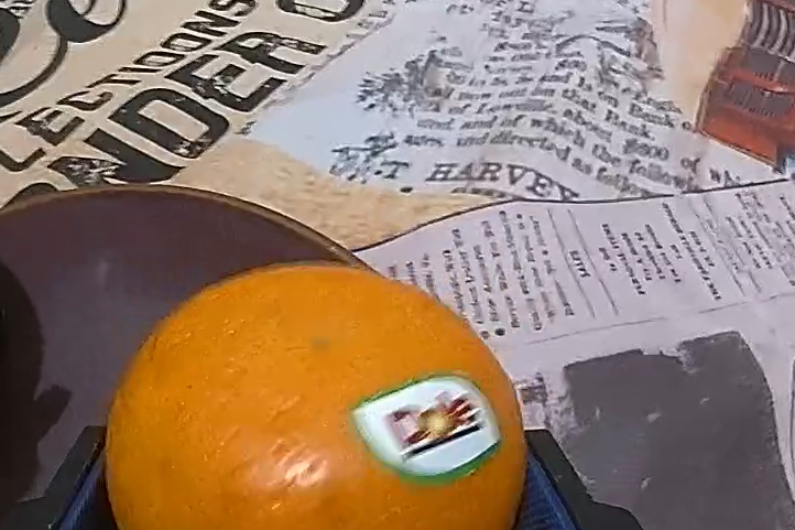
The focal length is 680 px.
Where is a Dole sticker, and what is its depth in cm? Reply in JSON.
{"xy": [436, 426], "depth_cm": 8.4}
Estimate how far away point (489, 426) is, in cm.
8.8
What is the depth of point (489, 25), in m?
0.272
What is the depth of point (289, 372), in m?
0.087
